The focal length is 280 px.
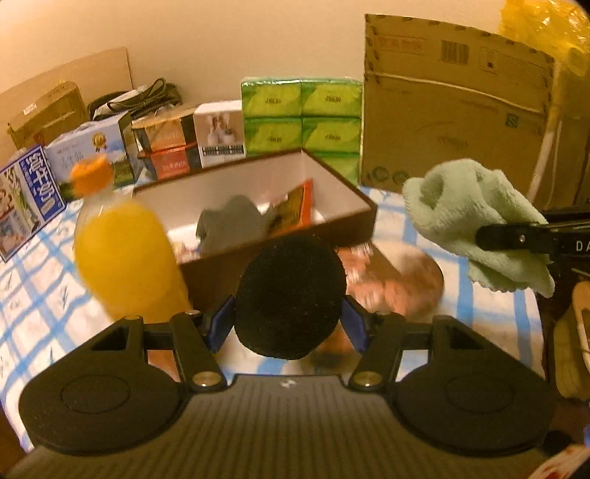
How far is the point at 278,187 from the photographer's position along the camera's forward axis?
0.57 meters

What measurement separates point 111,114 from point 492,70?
1.49 meters

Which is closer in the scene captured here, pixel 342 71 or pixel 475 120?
pixel 475 120

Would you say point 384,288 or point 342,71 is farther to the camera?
point 342,71

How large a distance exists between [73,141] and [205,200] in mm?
506

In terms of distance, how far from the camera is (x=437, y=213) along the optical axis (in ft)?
0.59

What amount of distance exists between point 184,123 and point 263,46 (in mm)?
661

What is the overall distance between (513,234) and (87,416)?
0.23 meters

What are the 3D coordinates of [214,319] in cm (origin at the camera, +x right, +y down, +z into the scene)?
(-3.1, 3.6, 10.9)

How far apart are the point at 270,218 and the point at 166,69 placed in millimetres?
1384

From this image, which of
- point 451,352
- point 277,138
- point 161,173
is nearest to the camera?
point 451,352

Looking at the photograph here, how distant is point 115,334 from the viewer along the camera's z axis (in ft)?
0.26

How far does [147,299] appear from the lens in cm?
19.8

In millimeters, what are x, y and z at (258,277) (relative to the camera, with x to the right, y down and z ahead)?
(-15, 23, 141)

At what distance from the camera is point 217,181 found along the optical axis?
0.51 metres

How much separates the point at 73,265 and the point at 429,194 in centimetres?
63.4

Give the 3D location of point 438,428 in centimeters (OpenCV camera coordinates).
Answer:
(3.1, 4.0, 3.9)

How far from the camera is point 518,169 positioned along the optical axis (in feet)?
1.36

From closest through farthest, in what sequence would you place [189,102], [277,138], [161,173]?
[277,138], [161,173], [189,102]

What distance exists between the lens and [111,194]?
17.3cm

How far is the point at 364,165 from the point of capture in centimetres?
60.6

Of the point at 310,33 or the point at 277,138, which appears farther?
the point at 310,33

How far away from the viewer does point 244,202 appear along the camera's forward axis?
520 mm
